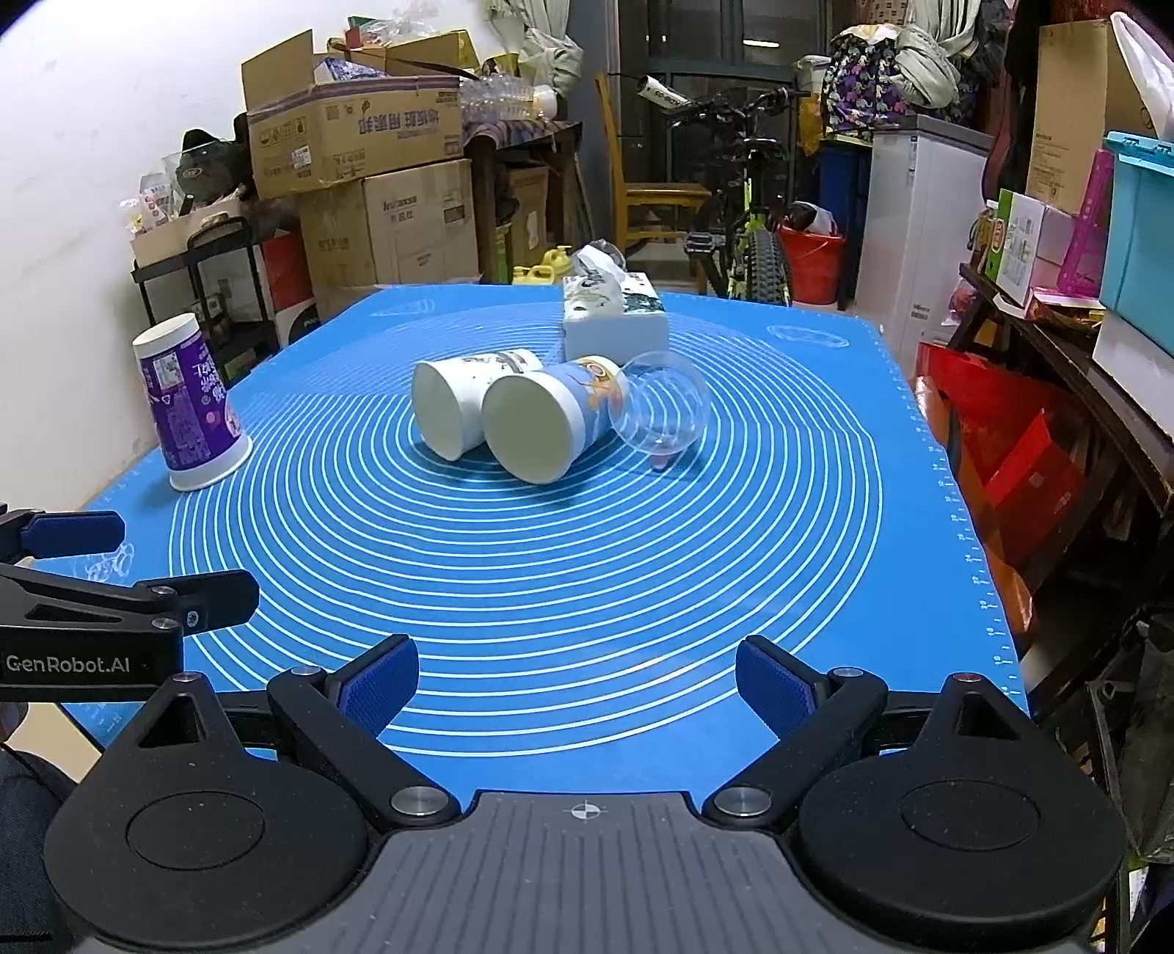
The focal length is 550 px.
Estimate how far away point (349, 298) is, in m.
1.123
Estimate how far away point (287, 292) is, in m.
1.128
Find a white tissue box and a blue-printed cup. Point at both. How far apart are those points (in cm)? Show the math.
White tissue box: at (633, 332), depth ≈ 44.7 cm
Blue-printed cup: at (540, 419), depth ≈ 31.5 cm
Difference in the image plane ≈ 12.1 cm
Depth difference = 44.7 − 31.5 = 13.2 cm
Distance = √(difference in the image plane² + depth difference²) = √(12.1² + 13.2²) = 17.9 cm
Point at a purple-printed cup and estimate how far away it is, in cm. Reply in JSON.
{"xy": [205, 445], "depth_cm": 34.7}
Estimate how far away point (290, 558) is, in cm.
29.7
